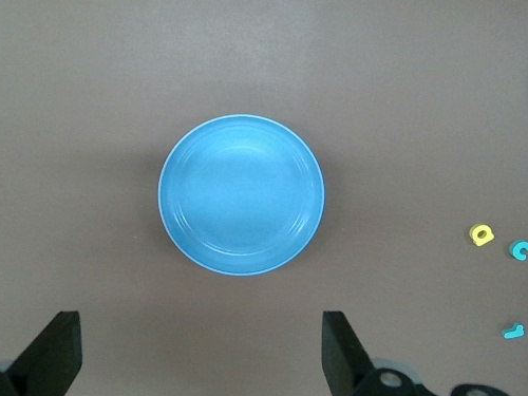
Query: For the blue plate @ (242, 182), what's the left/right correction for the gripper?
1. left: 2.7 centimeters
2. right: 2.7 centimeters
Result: 2. right: 2.7 centimeters
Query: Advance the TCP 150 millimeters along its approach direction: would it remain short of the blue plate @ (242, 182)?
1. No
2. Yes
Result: 2. Yes
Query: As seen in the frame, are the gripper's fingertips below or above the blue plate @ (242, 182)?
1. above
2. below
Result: 2. below
